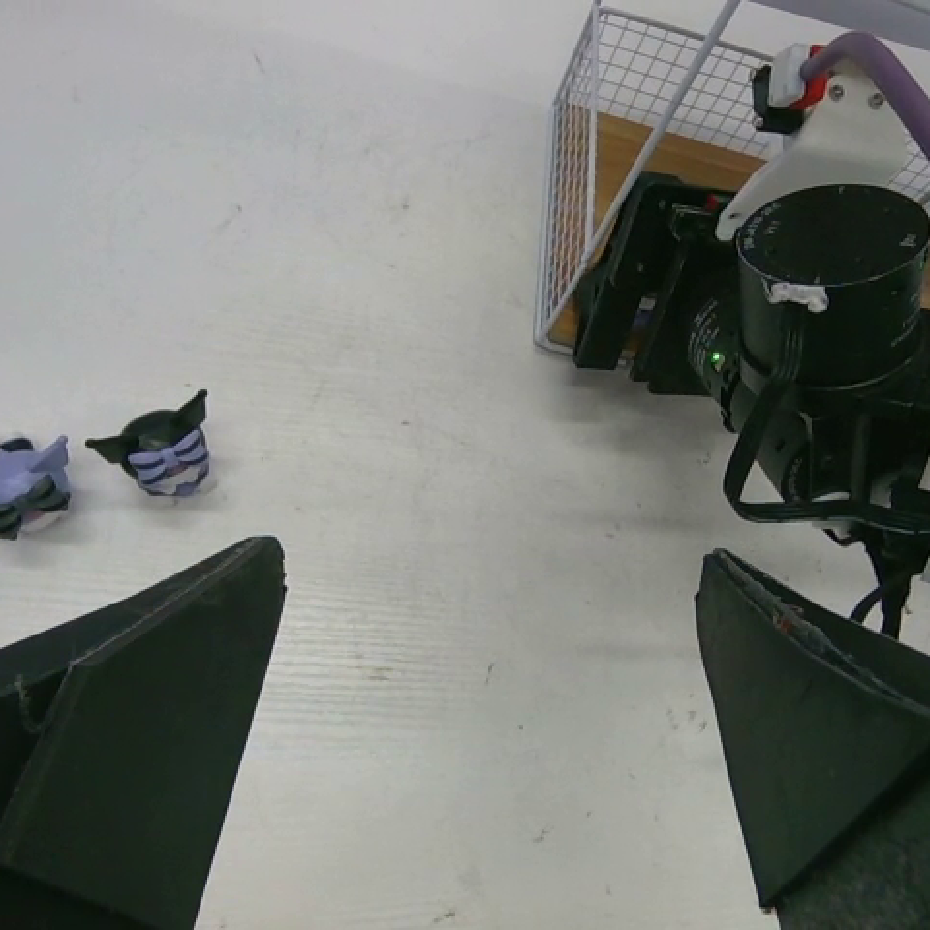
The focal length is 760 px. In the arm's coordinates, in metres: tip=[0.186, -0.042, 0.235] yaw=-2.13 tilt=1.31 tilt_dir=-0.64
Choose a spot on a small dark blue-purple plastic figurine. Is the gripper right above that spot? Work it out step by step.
Small dark blue-purple plastic figurine: at (20, 489)
Where the gripper would land: (371, 702)
Error right in the image ~ -0.152 m
Error up in the image ~ 0.071 m
Image right, in the arm's axes = (cos(yaw), sin(yaw)) = (cos(-2.13), sin(-2.13)) = (-0.531, -0.848)
Image up, in the arm's axes = (-sin(yaw), cos(yaw)) = (0.848, -0.531)
Move = error right * image right + error up * image up = -0.152 * (-0.531, -0.848) + 0.071 * (0.848, -0.531) = (0.141, 0.091) m
Target = tip + move = (0.186, -0.042) + (0.141, 0.091) = (0.327, 0.049) m
Distance to move = sqrt(0.141**2 + 0.091**2) = 0.168 m
Lined up (within 0.02 m)? 0.168 >= 0.02, so no
